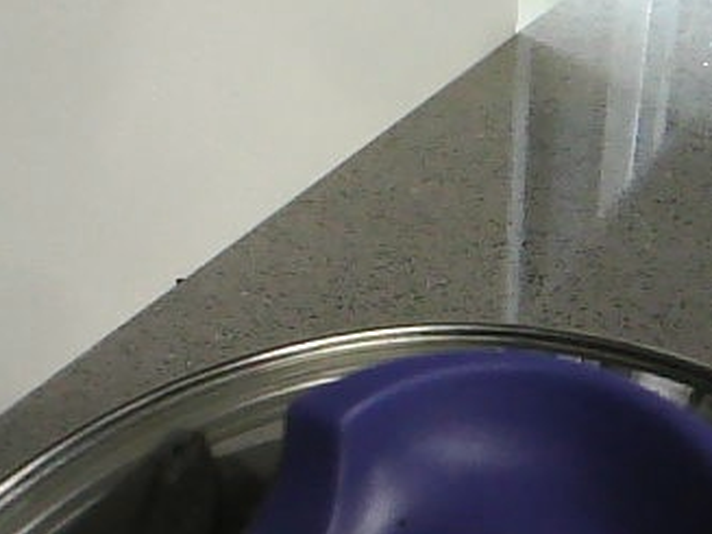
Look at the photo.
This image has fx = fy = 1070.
Quick check: how far is point (349, 160) from point (92, 142) in cm? Tell me briefly.
Roughly 18.2 cm in a straight line.
depth of point (506, 103)
(in cm) Tell me briefly.
Its depth is about 62.0 cm.
Is point (425, 378) at a shallower depth than point (109, 51)?
Yes
